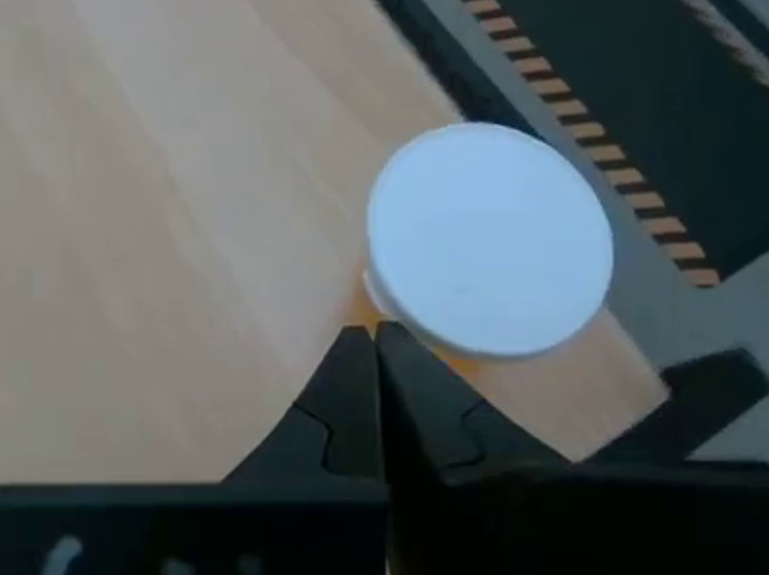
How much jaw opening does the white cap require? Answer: 1.8 inches
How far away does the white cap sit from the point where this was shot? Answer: It's about 4.6 inches away.
